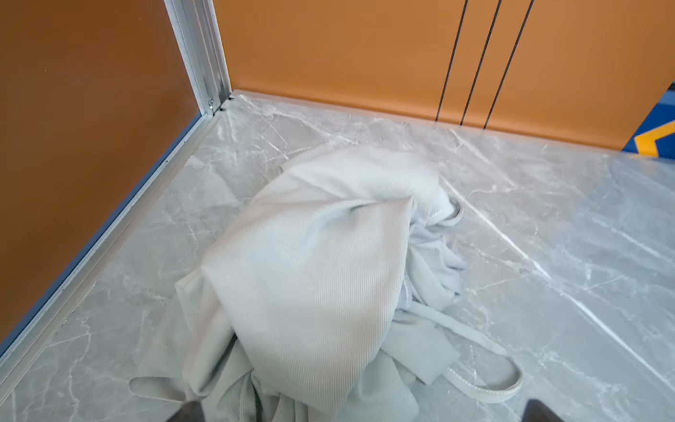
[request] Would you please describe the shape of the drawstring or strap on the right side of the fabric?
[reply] It curves around into a narrow, rounded loop.
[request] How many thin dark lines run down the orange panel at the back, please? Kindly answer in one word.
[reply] Three
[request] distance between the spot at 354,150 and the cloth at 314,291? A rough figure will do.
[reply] 12cm.
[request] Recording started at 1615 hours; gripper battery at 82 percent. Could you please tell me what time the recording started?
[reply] The recording started at 1615 hours.
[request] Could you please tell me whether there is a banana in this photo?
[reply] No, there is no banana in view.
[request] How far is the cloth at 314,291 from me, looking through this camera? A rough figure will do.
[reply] 17cm.
